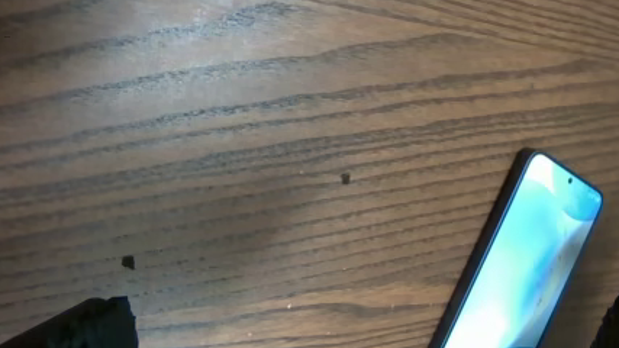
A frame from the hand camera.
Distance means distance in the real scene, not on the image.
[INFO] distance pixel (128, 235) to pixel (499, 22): 18.8 centimetres
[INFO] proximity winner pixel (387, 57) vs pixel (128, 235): pixel (128, 235)
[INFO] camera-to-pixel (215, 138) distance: 17.6 centimetres
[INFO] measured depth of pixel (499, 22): 21.8 centimetres
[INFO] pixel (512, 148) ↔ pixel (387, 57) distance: 9.2 centimetres
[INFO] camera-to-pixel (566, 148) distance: 25.7 centimetres
